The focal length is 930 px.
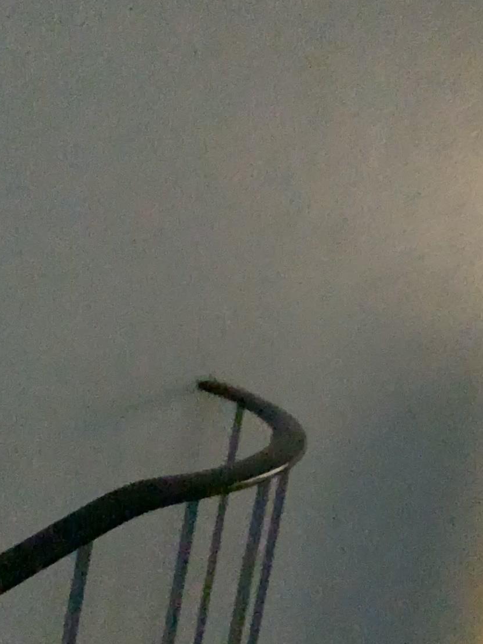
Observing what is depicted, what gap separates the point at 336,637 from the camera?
214 centimetres

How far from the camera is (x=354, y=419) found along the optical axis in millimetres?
2019

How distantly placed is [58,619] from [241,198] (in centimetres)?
78

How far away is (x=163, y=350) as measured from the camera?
1582 mm

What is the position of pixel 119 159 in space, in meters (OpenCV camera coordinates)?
(-0.18, -0.25, 1.44)

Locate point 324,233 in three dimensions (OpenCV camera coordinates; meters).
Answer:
(0.16, -0.17, 1.83)

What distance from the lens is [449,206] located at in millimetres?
2119

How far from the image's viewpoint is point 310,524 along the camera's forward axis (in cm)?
198

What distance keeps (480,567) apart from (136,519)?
1403mm

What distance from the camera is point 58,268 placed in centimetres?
141

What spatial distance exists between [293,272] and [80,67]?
60cm

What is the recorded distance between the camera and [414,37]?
1892 mm

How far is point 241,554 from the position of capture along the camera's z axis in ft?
5.41

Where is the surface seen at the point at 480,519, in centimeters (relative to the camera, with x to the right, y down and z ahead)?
(67, 55, 255)

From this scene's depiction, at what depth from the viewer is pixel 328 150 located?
1.78 m
